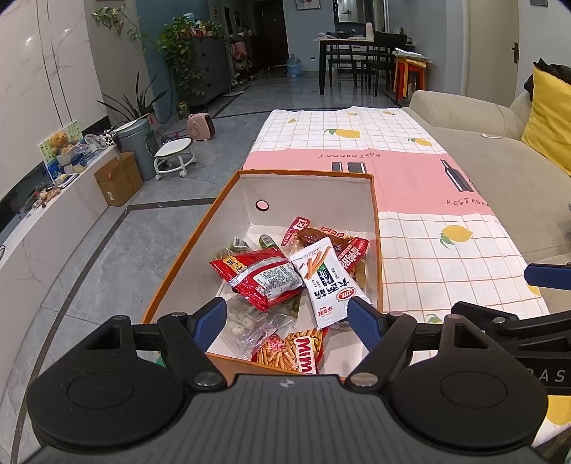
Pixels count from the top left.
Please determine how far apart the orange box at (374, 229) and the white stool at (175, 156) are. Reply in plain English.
It comes to 1592 mm.
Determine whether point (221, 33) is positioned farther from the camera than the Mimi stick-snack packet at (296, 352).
yes
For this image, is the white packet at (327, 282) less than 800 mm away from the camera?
yes
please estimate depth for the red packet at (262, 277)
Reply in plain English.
That's 294 mm.
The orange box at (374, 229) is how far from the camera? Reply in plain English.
It's 293 mm away.
